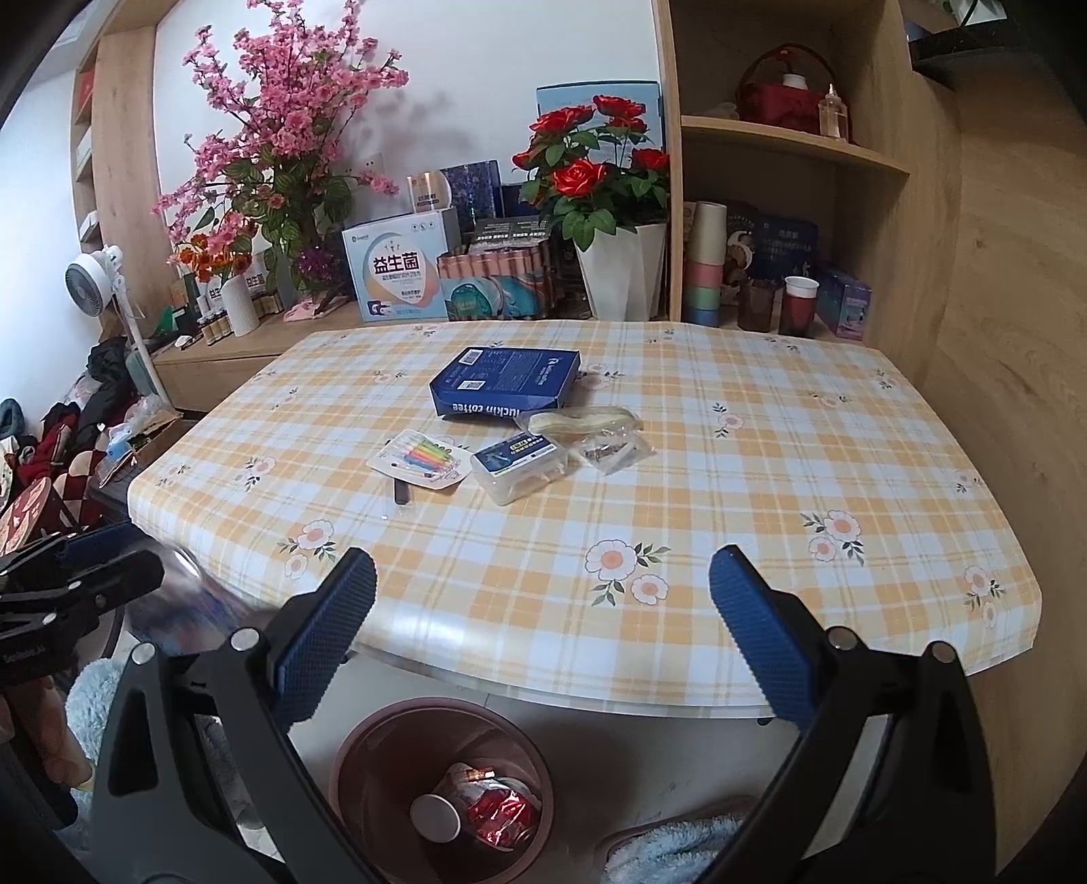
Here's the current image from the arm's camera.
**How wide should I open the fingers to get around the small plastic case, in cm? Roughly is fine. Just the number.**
5

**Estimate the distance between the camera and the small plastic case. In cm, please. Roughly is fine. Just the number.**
36

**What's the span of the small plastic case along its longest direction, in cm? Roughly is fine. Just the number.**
8

